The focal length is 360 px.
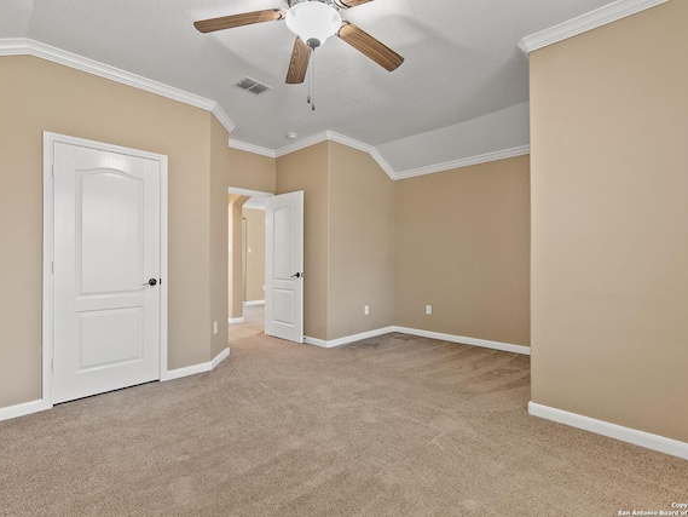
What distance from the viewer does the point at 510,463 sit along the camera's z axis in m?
2.07

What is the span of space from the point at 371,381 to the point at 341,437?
1.10m

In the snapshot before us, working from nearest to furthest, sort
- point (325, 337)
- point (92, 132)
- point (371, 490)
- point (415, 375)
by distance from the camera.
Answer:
point (371, 490), point (92, 132), point (415, 375), point (325, 337)

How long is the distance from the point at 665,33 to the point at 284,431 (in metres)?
3.51

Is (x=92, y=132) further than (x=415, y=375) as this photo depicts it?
No

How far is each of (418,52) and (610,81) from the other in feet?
4.41

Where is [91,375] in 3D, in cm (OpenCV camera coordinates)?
(-213, 99, 295)

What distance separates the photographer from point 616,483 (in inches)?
74.6

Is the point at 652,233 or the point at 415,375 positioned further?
the point at 415,375

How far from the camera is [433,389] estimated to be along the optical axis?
325 centimetres

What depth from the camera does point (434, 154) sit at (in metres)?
5.03

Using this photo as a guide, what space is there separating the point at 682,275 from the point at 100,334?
13.9 feet

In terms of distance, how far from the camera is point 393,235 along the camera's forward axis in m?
5.77

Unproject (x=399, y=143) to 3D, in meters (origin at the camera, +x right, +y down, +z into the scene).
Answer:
(0.79, -1.63, 5.08)

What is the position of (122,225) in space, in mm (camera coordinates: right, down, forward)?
(-1980, -291, 3137)

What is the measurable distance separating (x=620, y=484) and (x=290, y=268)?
12.9 ft

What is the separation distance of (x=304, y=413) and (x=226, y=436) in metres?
0.60

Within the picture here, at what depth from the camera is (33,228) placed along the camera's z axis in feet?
8.77

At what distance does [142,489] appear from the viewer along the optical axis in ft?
5.91

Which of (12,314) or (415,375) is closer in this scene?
(12,314)

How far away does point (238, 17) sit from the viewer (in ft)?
6.49

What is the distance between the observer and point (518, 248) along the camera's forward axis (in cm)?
455

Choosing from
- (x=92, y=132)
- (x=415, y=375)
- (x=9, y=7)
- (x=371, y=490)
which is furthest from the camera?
(x=415, y=375)
